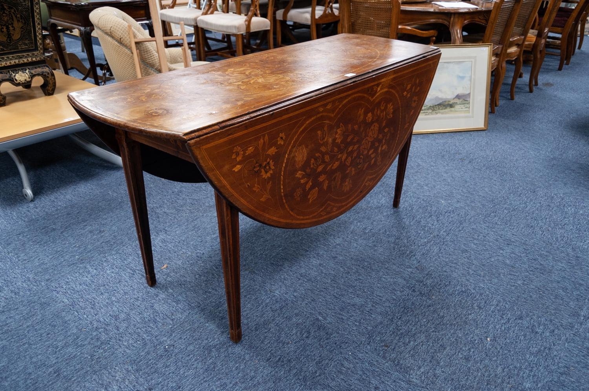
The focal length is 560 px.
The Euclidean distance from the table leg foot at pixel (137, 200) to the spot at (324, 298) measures 0.94 meters.
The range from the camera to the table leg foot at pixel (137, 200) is 2.37 meters.
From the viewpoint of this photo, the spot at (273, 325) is 2.42 meters away.
